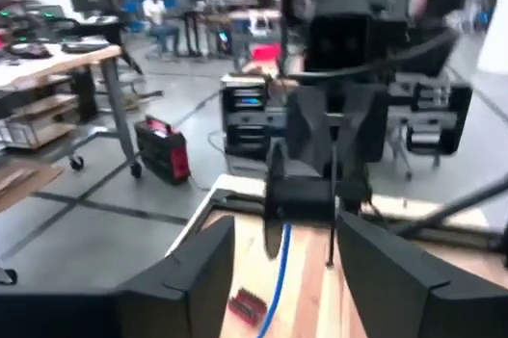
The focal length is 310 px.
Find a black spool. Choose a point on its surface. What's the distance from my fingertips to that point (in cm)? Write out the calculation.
Where the fingertips would meet: pixel (288, 227), depth ~ 11.0 cm
Black spool: pixel (299, 199), depth ~ 18.0 cm
Forward = object depth - fingertip depth = 18.0 - 11.0 = 7.0 cm
Right of the fingertips ~ 1.3 cm
Down from the fingertips ~ -0.4 cm
Straight-line distance = sqrt(forward**2 + right**2 + down**2) = sqrt(7.0**2 + 1.3**2 + (-0.4)**2) = 7.1 cm
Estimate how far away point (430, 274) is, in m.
0.062
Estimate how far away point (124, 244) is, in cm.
188.9
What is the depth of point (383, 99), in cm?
21.8
